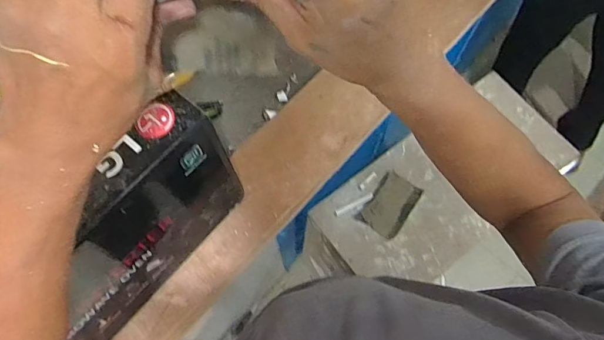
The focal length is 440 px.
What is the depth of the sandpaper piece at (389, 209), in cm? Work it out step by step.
Opposite edges: (405, 179), (372, 229)
Physical size ≈ 13.8 cm
Size in the image = √((405 - 372)² + (229 - 179)²) = 60 px
Distance = focal length · physical size / size in the image = 440 · 13.8 / 60 = 101.2 cm
